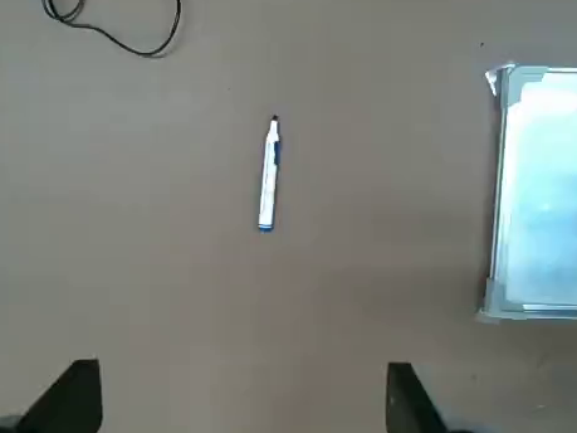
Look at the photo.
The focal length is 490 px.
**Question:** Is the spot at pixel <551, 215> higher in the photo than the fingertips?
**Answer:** Yes.

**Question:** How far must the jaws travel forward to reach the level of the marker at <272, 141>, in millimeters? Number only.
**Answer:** 433

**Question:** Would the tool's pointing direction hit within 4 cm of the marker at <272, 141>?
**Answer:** No.

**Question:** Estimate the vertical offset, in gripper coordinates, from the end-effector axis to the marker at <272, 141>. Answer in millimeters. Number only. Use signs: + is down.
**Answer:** -78

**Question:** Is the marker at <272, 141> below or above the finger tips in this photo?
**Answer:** Above.

